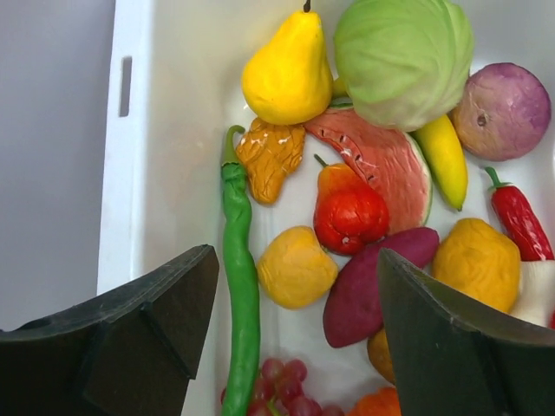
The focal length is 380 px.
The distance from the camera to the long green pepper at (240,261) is 28.8 cm.
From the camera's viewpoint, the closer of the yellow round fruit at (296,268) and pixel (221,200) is the yellow round fruit at (296,268).
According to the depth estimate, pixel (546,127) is 26.9 cm from the camera.
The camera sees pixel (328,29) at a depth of 29.2 cm.
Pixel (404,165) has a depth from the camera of 29.3 cm.
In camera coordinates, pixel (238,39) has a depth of 30.4 cm.
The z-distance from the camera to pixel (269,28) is 29.7 cm.
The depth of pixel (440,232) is 30.7 cm.
